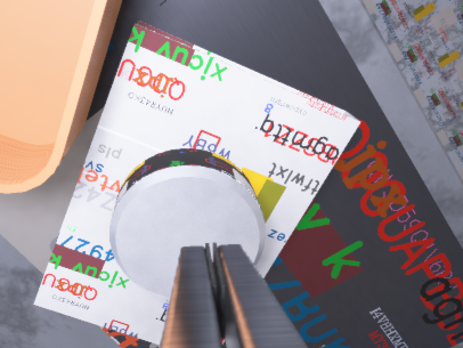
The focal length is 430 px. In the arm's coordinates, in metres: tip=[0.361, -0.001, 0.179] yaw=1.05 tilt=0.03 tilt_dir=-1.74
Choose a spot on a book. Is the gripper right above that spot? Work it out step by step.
Book: at (187, 114)
Where the gripper would land: (193, 125)
Offset right in the image ≈ -0.003 m
Offset up in the image ≈ 0.006 m
Image right, in the arm's axes = (cos(yaw), sin(yaw)) = (cos(1.05), sin(1.05)) = (0.498, 0.867)
Image up, in the arm's axes = (-sin(yaw), cos(yaw)) = (-0.867, 0.498)
Move = offset right × image right + offset up × image up = -0.003 × (0.498, 0.867) + 0.006 × (-0.867, 0.498) = (-0.007, 0.000) m
New position = tip + move = (0.361, -0.001) + (-0.007, 0.000) = (0.354, -0.001) m
Length of the move = √((-0.007)² + 0.000²) = 0.007 m
Lined up (within 0.02 m)? 0.007 < 0.02, so yes
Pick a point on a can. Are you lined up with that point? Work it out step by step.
Can: at (181, 213)
Where the gripper would land: (193, 125)
Offset right in the image ≈ -0.009 m
Offset up in the image ≈ -0.037 m
Image right, in the arm's axes = (cos(yaw), sin(yaw)) = (cos(1.05), sin(1.05)) = (0.498, 0.867)
Image up, in the arm's axes = (-sin(yaw), cos(yaw)) = (-0.867, 0.498)
Move = offset right × image right + offset up × image up = -0.009 × (0.498, 0.867) + (-0.037) × (-0.867, 0.498) = (0.028, -0.026) m
New position = tip + move = (0.361, -0.001) + (0.028, -0.026) = (0.389, -0.027) m
Length of the move = √(0.028² + (-0.026)²) = 0.038 m
Lined up (within 0.02 m)? 0.038 ≥ 0.02, so no
